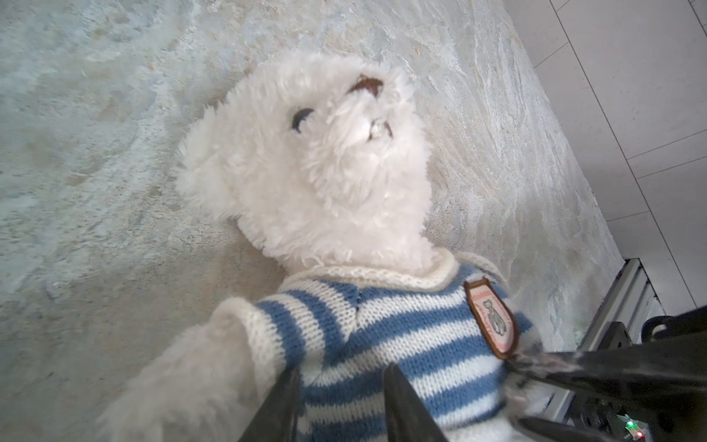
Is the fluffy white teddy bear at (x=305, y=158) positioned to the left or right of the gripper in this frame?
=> left
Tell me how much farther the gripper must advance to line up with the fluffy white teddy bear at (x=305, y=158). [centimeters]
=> 5.1cm
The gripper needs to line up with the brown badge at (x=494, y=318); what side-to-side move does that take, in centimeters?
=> 7.6cm right
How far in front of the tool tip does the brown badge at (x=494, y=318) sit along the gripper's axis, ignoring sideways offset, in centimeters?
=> 2.8cm
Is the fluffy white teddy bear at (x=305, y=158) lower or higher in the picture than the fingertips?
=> higher
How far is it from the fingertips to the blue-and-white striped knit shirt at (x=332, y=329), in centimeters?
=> 1.8cm
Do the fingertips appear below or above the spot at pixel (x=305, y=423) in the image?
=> above
